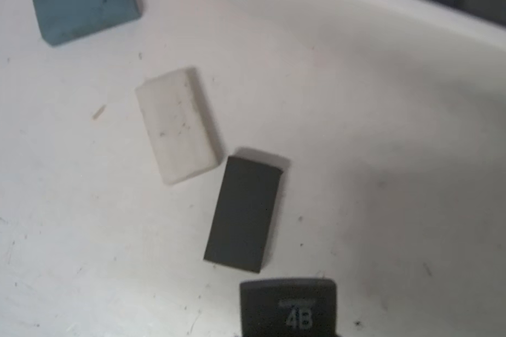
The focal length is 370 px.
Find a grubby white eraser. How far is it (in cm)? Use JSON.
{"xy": [182, 145], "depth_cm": 16.5}
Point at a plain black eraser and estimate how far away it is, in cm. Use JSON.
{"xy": [244, 211], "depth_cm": 16.1}
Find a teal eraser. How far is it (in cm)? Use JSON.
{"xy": [87, 4], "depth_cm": 17.5}
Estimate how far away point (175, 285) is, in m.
0.166
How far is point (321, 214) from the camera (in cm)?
17.2
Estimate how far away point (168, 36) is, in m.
0.185
